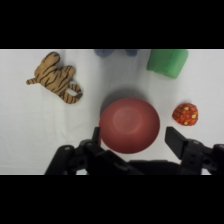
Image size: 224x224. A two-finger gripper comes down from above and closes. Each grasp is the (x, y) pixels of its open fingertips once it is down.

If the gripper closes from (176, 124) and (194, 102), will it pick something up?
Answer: Yes

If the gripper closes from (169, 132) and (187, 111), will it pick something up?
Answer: No

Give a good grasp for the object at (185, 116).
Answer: [[178, 125], [193, 102]]

